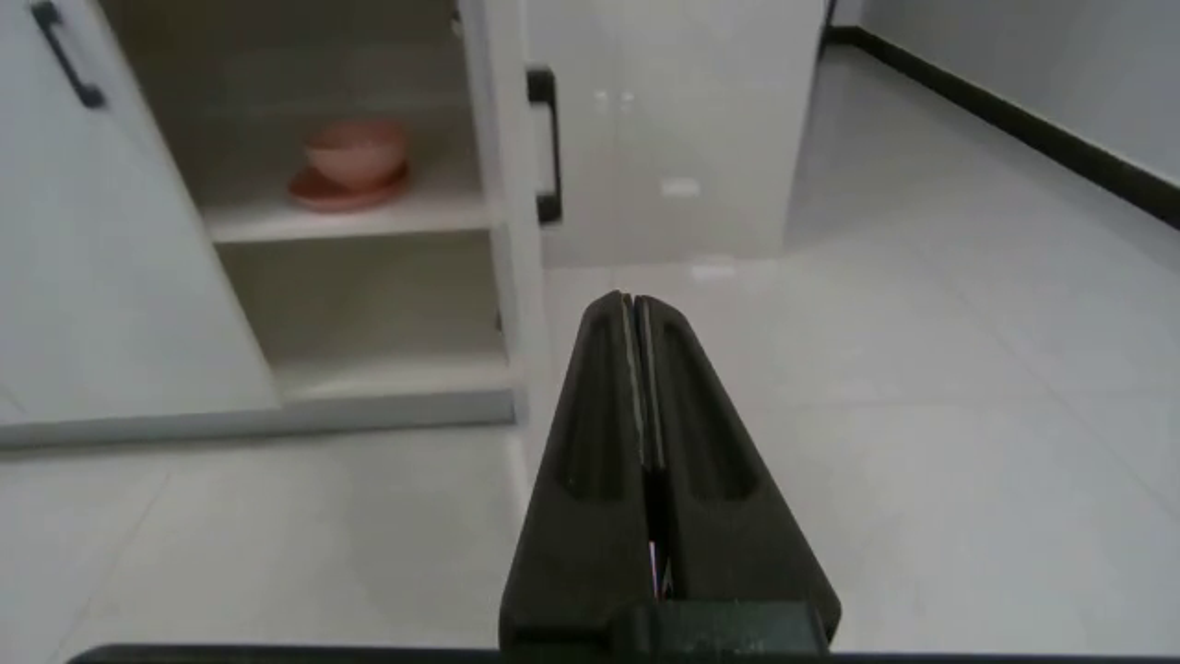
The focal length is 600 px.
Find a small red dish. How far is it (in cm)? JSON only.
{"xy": [321, 194], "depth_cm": 84.8}
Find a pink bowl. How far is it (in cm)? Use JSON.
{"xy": [354, 166], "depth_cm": 82.6}
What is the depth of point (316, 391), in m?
0.990
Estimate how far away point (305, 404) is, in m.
1.041
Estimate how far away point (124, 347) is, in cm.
88.2
